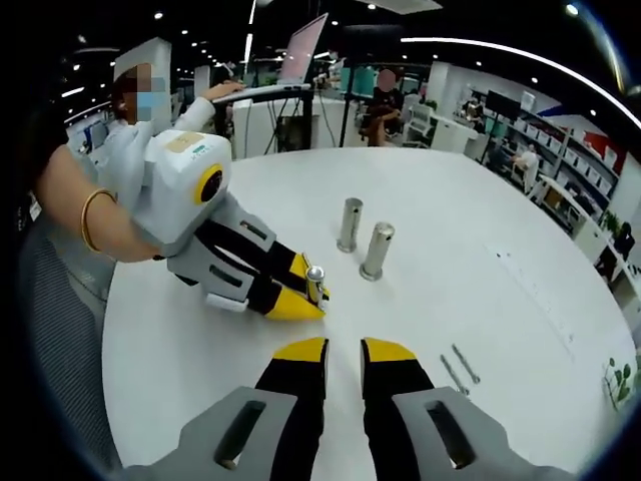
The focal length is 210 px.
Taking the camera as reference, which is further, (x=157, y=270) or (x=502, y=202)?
(x=502, y=202)

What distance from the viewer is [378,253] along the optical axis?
0.681 ft

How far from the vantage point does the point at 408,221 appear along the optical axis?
323 millimetres

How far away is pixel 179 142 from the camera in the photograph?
3.40 inches

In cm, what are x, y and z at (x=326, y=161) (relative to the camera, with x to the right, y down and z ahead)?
(-1.9, -19.4, 47.3)

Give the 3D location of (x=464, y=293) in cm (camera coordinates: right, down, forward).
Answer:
(16.2, 6.1, 22.5)

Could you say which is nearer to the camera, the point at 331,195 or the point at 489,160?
the point at 331,195

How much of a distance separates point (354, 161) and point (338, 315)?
1.316 ft

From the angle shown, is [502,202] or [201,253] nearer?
[201,253]

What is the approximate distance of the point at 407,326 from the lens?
0.19 meters

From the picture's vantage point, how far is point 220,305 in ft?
0.43

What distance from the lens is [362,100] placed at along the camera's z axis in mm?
1436

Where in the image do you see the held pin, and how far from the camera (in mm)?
[315, 284], 151 mm

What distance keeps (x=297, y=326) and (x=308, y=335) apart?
1.3 centimetres

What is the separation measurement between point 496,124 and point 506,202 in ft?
11.29

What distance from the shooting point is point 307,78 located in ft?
1.43

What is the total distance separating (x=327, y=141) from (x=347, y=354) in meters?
2.08

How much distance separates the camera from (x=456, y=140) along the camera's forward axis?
2.56 meters
